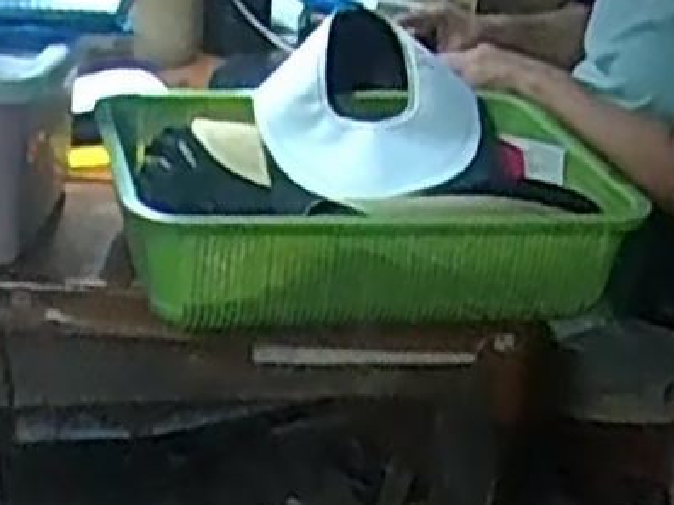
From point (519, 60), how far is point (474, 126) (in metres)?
0.303

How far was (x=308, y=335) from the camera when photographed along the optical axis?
1.057m

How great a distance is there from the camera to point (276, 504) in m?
1.881

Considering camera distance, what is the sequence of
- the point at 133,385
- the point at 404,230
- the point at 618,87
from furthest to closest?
the point at 618,87, the point at 133,385, the point at 404,230

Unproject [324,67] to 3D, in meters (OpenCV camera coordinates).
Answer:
(-0.011, -0.160, 1.187)

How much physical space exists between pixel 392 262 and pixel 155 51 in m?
0.673

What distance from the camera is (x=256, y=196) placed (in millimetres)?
1121

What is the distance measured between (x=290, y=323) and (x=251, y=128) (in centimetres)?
19.2

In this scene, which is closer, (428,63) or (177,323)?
(177,323)

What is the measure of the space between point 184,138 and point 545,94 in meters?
0.440

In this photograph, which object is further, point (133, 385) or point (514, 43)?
point (514, 43)

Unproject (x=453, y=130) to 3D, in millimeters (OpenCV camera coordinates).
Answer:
(95, -101, 1142)

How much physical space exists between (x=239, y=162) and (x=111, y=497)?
817mm

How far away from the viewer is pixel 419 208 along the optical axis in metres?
0.987

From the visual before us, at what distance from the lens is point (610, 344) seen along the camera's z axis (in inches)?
54.65

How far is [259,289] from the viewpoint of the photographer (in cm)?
98.8

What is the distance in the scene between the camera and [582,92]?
143.5 cm

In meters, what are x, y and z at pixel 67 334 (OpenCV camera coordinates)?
(-0.212, 0.064, 1.064)

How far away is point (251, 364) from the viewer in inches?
43.40

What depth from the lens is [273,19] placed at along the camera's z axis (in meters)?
1.734

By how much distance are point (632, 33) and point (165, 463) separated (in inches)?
34.03

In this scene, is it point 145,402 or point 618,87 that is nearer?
point 145,402

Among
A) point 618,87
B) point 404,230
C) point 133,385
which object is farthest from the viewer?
point 618,87
